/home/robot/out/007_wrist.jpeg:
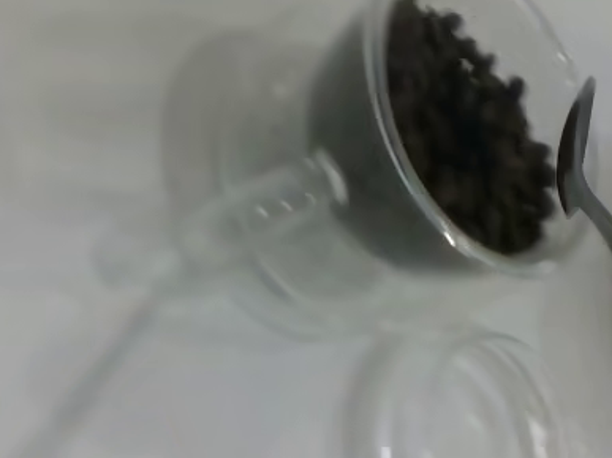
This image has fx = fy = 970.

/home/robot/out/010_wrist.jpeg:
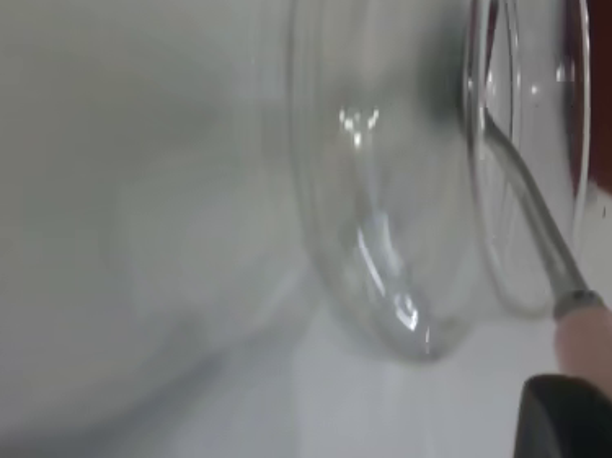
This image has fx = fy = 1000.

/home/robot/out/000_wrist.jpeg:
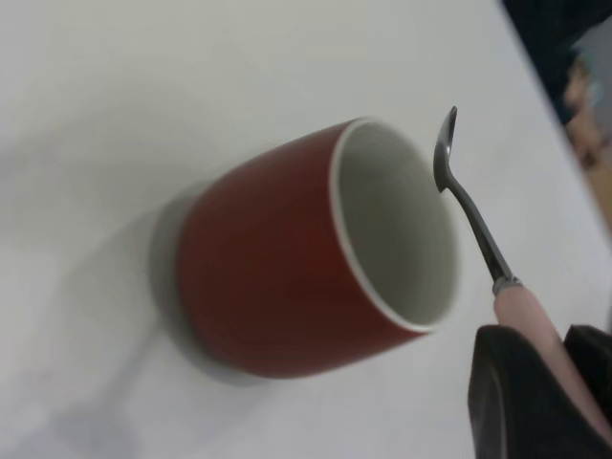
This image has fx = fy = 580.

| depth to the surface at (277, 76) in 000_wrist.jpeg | 33.3 centimeters |
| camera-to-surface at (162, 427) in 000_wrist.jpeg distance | 22.1 centimeters |
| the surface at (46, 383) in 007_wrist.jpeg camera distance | 24.5 centimeters |
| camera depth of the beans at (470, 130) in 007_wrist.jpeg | 26.7 centimeters |
